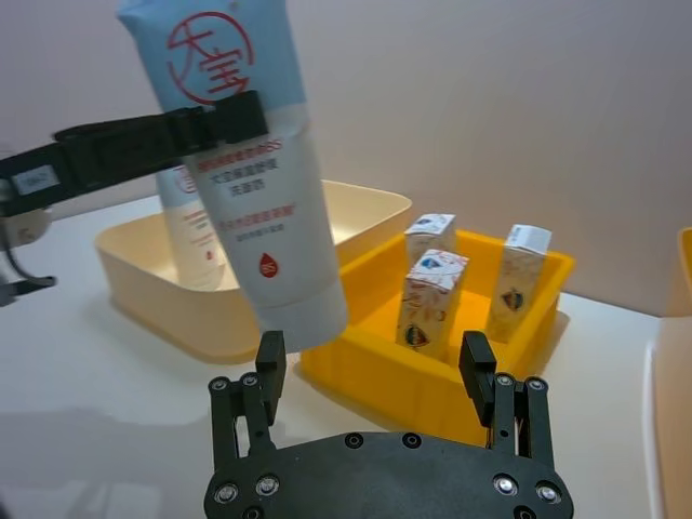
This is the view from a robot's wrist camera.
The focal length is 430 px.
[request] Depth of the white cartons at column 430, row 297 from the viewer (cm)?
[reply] 31.0 cm
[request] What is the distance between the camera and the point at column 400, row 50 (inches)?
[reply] 20.6 in
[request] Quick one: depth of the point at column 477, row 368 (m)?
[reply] 0.153 m
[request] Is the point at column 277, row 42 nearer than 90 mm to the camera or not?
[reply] No
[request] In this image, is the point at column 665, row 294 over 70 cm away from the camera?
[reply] No
